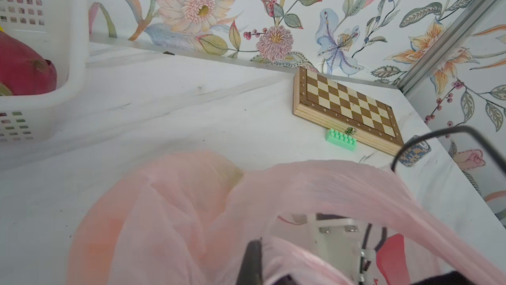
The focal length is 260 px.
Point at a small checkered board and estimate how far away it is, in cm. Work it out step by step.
Pixel: (339, 108)
Edges: (294, 89), (400, 133)
Size in the image = sqrt((400 - 294)^2 + (133 - 89)^2) = 115 px
Physical size ≈ 24.8 cm
Depth = focal length * physical size / size in the image = 260 * 24.8 / 115 = 56.1 cm
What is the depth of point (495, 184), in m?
0.616
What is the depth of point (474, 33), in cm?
67.8
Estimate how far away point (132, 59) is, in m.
0.443
